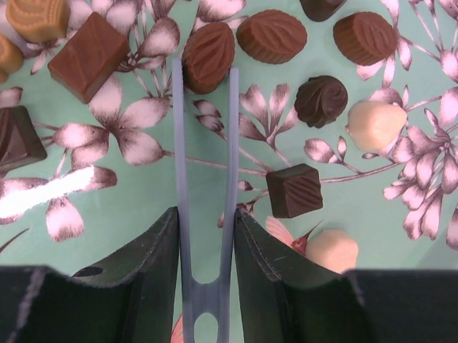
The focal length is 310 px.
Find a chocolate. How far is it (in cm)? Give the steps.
Position in the image: (91, 54)
Edge pixels: (65, 86), (115, 29)
Size in the image = √((115 - 65)² + (86 - 29)²) = 76 px
Real size ≈ 3.3 cm
Depth = focal length × real size / size in the image = 310 × 3.3 / 76 = 13.5 cm
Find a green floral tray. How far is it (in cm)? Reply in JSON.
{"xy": [392, 196], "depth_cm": 20.4}
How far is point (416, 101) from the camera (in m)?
0.200
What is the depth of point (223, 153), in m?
0.169
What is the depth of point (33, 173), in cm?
14.6
